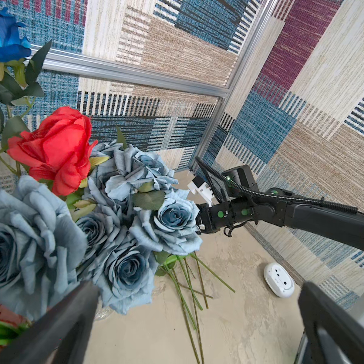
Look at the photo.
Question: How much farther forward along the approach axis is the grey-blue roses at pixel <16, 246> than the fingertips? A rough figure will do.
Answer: Still 4 cm.

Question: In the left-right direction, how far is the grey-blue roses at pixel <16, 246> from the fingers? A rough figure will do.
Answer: Just about 13 cm to the left.

